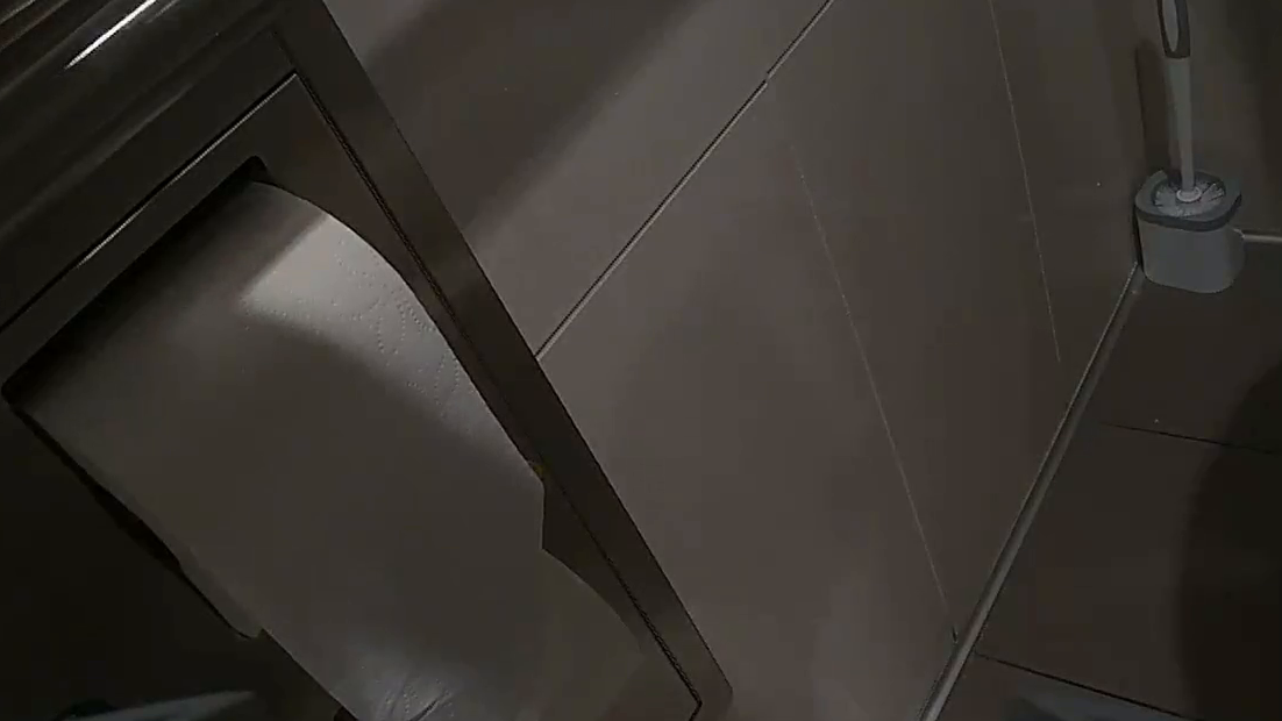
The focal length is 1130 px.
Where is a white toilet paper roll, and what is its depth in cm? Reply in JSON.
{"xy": [332, 441], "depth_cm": 39.7}
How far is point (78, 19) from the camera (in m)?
0.311
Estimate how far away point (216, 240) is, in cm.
39.4
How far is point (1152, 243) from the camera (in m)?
1.254
